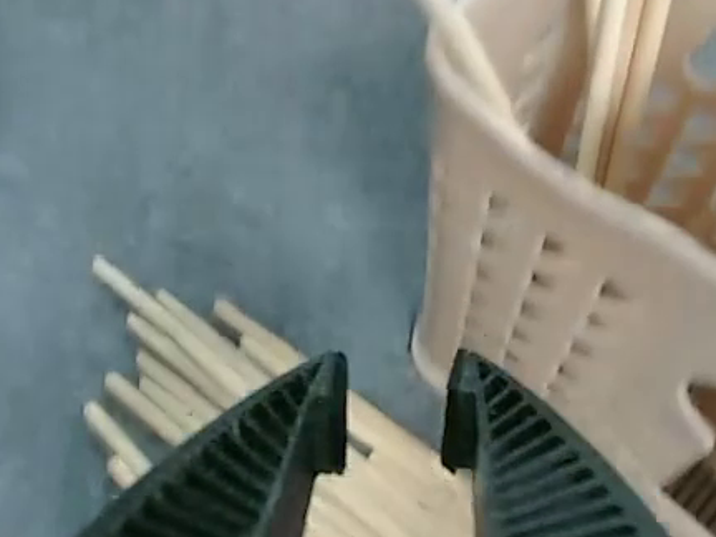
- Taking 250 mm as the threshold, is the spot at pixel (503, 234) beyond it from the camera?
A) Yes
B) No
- B)
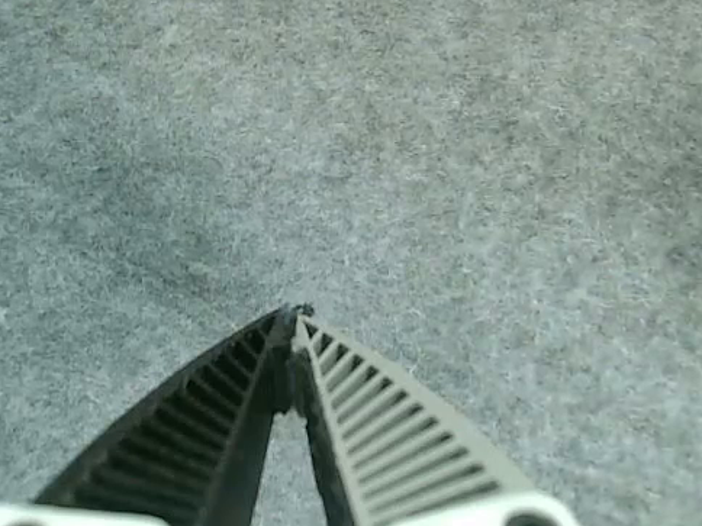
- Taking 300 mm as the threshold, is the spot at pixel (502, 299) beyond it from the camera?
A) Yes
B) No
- B)
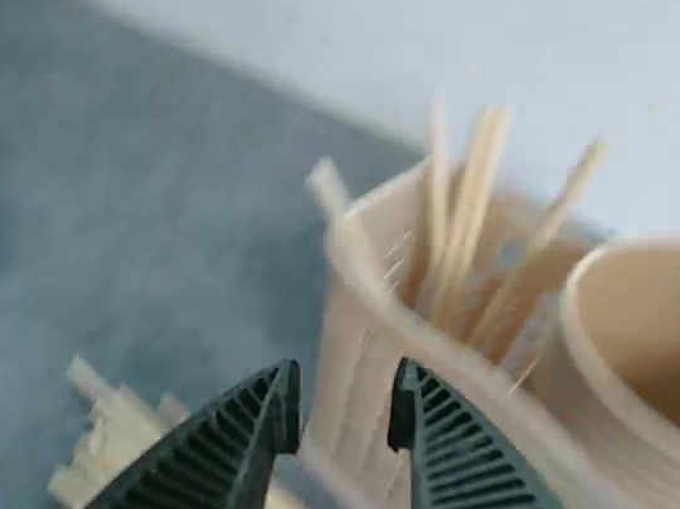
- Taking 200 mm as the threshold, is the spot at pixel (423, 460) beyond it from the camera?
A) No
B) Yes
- A)
